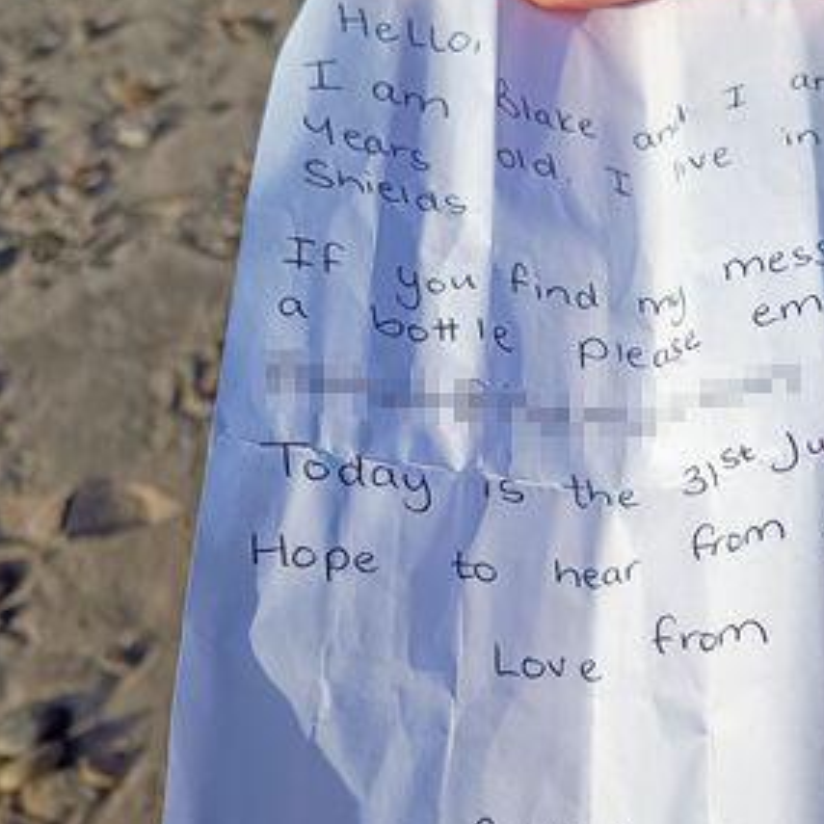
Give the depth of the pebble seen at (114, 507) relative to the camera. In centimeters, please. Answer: Close to 120.8 centimeters.
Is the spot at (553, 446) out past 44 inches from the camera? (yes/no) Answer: No.
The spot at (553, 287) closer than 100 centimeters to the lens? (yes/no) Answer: Yes.
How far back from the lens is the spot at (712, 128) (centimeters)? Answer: 79.2 centimeters from the camera.
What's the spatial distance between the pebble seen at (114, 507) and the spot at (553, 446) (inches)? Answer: That's roughly 20.9 inches.
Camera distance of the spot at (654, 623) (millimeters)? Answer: 731 millimeters from the camera.
